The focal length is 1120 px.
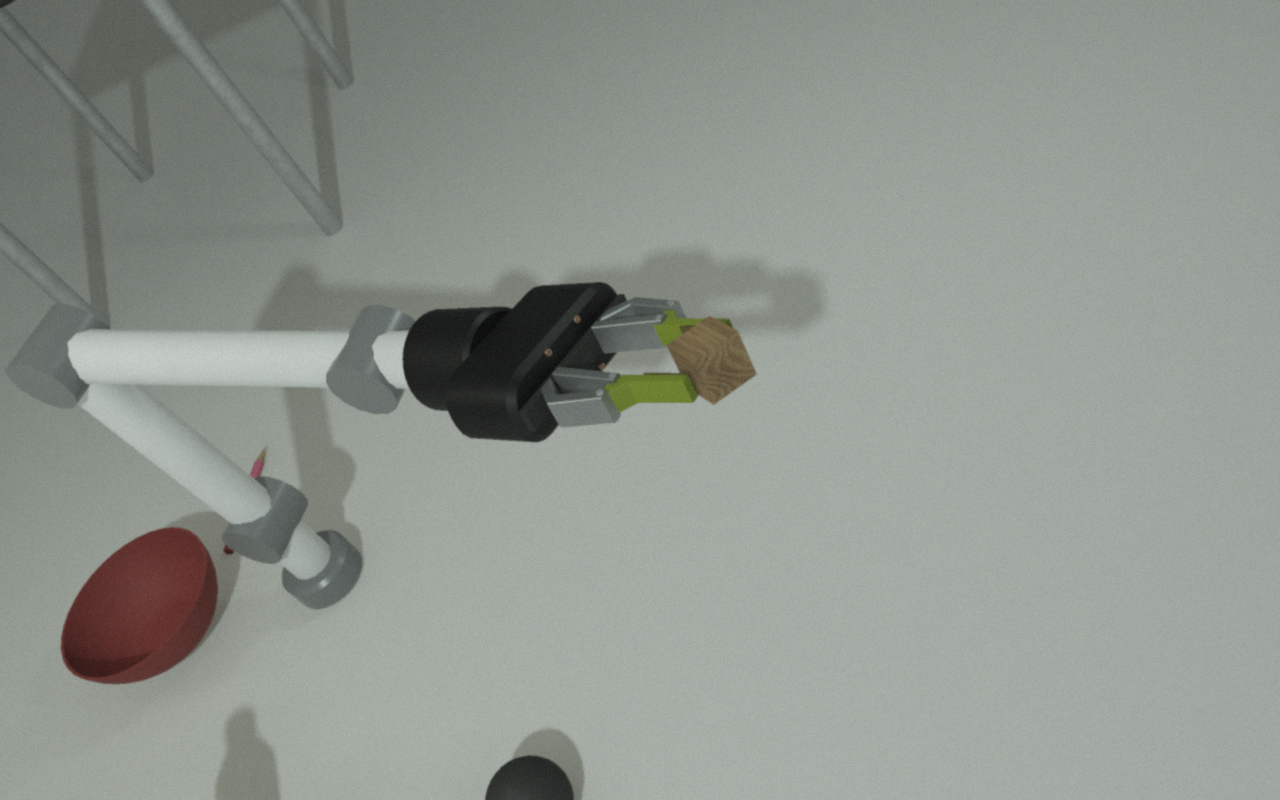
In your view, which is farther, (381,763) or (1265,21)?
(1265,21)

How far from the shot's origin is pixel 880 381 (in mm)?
1001

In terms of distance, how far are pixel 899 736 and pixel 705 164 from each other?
2.373ft

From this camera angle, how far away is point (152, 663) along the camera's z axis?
1051 mm

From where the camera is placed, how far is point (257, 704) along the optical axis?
104.5 cm

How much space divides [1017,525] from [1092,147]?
1.406ft

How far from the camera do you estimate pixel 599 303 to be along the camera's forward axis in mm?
731

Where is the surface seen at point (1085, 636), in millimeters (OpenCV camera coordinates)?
(315, 167, 790)

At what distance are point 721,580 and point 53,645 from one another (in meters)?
0.761

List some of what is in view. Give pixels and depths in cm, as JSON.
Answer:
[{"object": "bowl", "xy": [141, 609], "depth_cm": 117.0}]

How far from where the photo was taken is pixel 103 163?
195.2 centimetres

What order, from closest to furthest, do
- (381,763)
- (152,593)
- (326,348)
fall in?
1. (326,348)
2. (381,763)
3. (152,593)

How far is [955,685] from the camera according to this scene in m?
0.804

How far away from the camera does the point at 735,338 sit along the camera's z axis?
0.630 m

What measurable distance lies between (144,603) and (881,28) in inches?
41.34

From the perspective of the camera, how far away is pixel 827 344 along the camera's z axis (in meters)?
1.052

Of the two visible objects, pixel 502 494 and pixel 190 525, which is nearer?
pixel 502 494

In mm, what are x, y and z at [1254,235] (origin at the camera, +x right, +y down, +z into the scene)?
(519, -139, 945)
